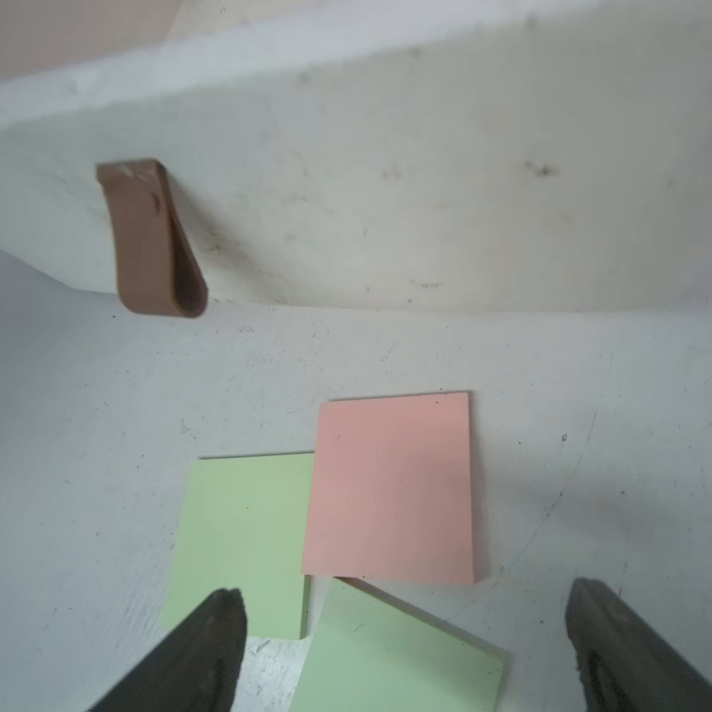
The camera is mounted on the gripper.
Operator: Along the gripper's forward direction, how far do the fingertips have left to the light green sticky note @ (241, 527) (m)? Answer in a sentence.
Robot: The approach depth from the fingertips to the light green sticky note @ (241, 527) is about 0.080 m.
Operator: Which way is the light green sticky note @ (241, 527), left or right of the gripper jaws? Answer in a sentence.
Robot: To bring the tool in line with the light green sticky note @ (241, 527), nudge it left.
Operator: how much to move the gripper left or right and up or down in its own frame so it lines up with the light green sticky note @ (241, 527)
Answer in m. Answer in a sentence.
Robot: To center the light green sticky note @ (241, 527) on the tool axis, the gripper moves 0.069 m left and 0.064 m down.
